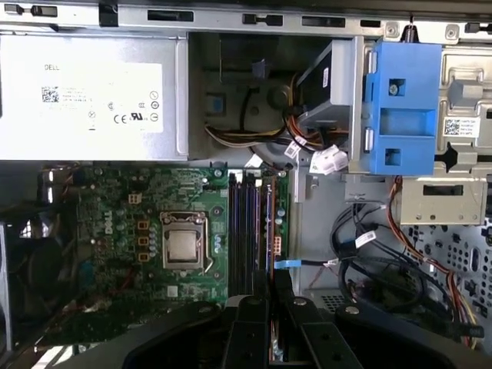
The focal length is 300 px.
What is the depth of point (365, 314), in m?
0.103
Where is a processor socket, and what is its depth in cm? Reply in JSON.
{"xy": [185, 237], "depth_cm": 34.2}
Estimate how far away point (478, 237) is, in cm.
26.3
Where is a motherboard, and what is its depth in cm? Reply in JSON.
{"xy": [170, 236], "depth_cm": 34.0}
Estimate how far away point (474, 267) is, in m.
0.268
